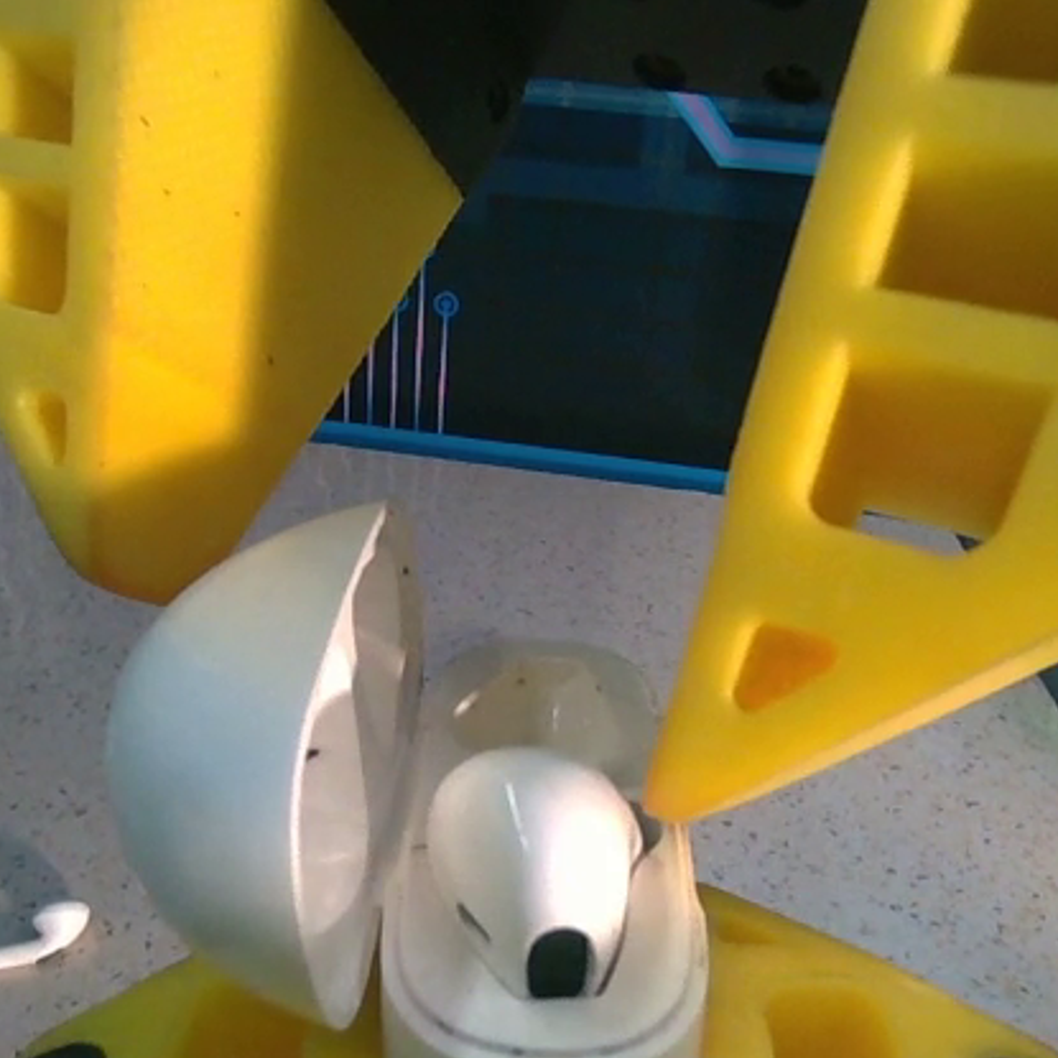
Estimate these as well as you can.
Q1. Any idea how wide the white earbud at [534, 834] is? (in cm) Number only.
A1. 1.3

Q2. What's the depth of the white earbud at [534, 834] in this frame? (in cm) Number only.
A2. 6.2

